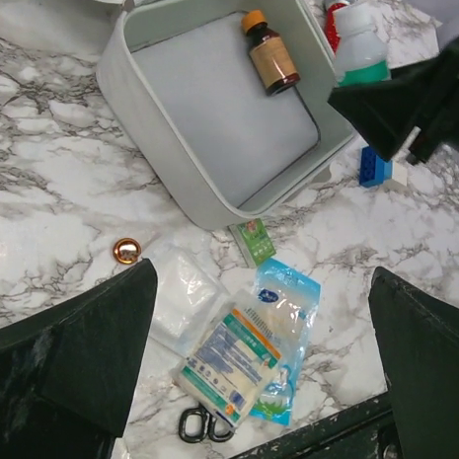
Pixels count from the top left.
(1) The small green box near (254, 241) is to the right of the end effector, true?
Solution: No.
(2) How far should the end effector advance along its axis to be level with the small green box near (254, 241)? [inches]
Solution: 7.7 in.
